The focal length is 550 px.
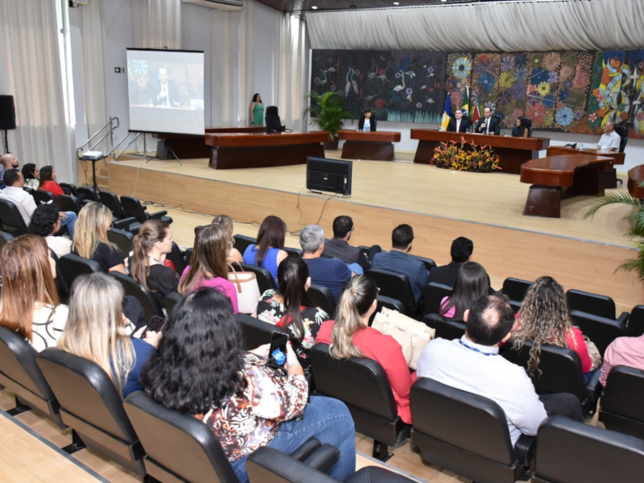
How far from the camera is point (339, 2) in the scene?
12916 mm

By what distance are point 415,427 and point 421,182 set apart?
279 inches

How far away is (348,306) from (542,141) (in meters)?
9.15

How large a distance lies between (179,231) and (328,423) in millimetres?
5771

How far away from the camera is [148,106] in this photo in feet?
33.6

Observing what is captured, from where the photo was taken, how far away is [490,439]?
6.62 feet

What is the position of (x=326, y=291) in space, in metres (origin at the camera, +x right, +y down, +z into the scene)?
(0.03, 0.29, 3.27)

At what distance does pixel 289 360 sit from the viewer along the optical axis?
210 centimetres

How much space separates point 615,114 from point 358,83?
19.9 ft

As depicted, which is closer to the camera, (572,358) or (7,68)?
(572,358)

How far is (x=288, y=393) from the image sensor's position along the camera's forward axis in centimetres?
183

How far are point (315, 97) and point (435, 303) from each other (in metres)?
11.6

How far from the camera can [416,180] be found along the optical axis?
9.18 m

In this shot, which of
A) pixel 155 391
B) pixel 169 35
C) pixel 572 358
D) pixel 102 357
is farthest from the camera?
pixel 169 35

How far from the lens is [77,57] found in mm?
10404

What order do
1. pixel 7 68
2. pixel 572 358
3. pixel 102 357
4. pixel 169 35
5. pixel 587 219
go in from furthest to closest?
pixel 169 35 → pixel 7 68 → pixel 587 219 → pixel 572 358 → pixel 102 357

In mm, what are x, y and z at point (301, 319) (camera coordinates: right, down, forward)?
(-100, 382, 2717)

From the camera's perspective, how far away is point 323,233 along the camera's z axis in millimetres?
3697

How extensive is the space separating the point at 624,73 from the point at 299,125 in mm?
7891

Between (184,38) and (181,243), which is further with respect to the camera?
(184,38)

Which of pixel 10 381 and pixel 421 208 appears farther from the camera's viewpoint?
pixel 421 208

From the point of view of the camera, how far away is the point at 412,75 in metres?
13.3

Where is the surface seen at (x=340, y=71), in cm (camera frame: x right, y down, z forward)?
(47, -442, 1433)
